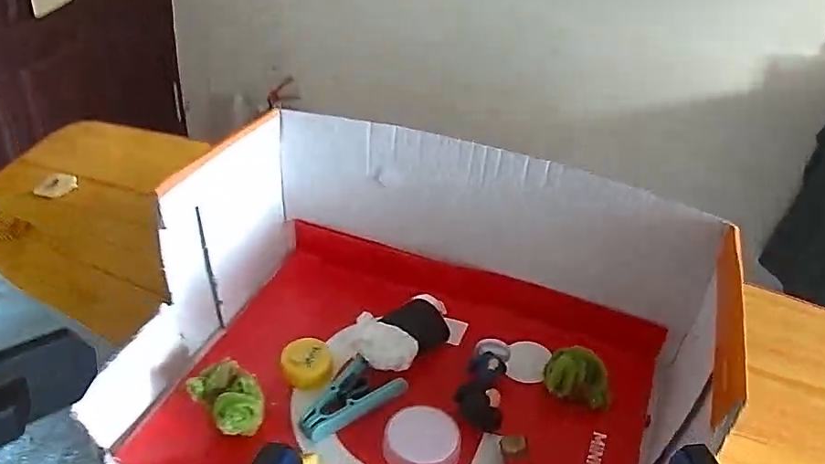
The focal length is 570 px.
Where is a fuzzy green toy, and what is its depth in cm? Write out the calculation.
Pixel: (575, 373)
Endpoints: (546, 364), (608, 385)
Span in pixels = √((608 - 546)² + (385 - 364)²) = 65 px
Real span ≈ 3.6 cm
Depth = focal length · real span / span in pixels = 570 · 3.6 / 65 = 31.6 cm
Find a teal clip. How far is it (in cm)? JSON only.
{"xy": [346, 397], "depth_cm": 28.4}
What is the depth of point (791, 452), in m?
0.307
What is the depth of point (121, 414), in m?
0.250
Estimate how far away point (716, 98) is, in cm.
112.6
